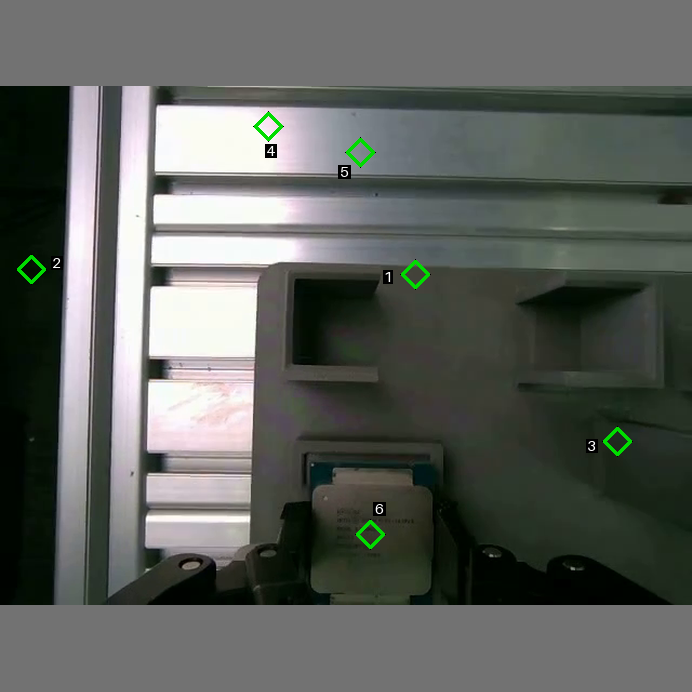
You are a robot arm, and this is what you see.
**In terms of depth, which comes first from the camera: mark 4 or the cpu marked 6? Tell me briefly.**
Closer: the cpu marked 6

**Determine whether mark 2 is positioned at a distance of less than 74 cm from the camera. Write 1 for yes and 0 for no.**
0

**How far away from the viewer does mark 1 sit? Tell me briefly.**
Approximately 18.0 cm.

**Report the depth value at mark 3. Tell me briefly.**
That's 16.7 cm.

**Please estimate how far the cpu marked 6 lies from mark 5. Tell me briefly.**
About 15.5 cm apart.

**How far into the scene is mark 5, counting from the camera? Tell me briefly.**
Depth: 18.7 cm.

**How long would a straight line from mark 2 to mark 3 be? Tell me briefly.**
approx 116.2 cm

